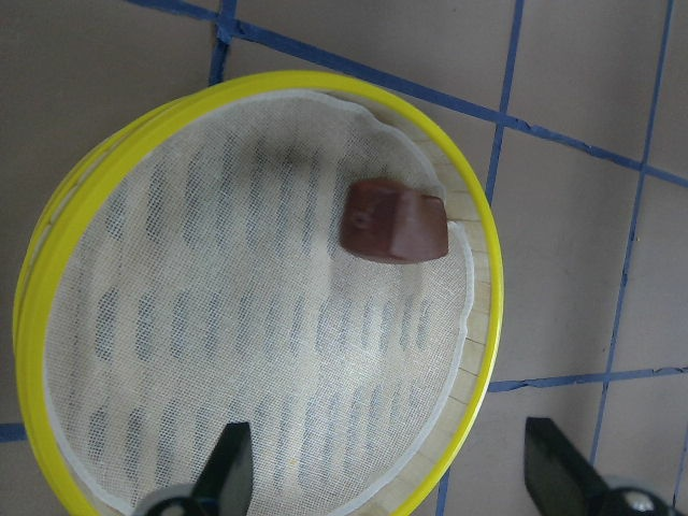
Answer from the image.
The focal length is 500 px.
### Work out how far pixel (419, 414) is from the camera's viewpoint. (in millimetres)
278 millimetres

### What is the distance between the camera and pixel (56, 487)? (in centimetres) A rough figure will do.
17 centimetres

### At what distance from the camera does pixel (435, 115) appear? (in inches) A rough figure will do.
15 inches

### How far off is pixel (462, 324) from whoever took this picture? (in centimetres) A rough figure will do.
28 centimetres

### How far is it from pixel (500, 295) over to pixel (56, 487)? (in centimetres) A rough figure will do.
21 centimetres

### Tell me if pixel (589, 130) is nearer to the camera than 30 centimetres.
No

